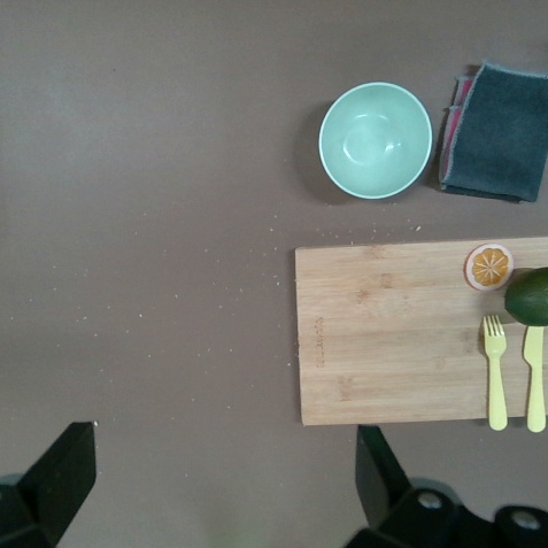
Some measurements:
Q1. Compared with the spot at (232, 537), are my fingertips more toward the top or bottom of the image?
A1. top

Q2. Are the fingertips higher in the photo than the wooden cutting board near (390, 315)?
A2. no

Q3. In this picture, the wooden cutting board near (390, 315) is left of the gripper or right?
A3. right

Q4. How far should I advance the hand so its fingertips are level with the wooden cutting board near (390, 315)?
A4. ~38.3 centimeters

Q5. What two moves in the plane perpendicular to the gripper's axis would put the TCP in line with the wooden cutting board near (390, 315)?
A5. right by 17.6 centimeters; down by 3.6 centimeters

